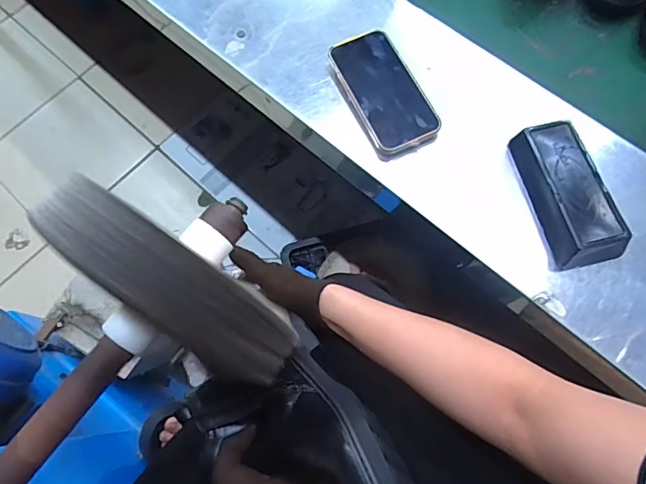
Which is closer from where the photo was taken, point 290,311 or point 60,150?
point 290,311

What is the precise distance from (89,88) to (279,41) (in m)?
1.163

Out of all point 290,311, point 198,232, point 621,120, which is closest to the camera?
point 198,232

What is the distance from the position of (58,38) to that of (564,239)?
1739 millimetres

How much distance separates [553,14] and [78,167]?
50.09 inches

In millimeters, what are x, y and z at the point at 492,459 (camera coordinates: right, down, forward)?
(152, 194, 417)

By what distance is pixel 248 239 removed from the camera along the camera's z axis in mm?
1309

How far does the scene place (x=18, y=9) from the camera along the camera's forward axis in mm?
1662

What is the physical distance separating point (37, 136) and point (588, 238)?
1552 mm

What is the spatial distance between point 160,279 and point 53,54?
1.625 meters

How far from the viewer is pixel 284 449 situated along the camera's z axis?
43.2 centimetres

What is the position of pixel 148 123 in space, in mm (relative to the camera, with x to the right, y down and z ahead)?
(-547, -373, 1467)

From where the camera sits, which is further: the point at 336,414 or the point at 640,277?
the point at 640,277

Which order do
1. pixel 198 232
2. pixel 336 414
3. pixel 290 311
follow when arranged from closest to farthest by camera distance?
pixel 336 414 < pixel 198 232 < pixel 290 311

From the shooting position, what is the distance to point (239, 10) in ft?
2.092

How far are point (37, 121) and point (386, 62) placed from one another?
1.352 m

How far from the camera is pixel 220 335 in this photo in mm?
345

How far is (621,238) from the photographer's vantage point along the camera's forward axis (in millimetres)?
457

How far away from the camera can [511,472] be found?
40.7cm

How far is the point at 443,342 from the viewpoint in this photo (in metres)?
0.425

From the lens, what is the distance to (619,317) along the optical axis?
47.4 cm

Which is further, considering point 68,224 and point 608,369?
point 608,369

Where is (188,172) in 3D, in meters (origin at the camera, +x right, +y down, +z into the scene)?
(-0.400, -0.206, 1.396)
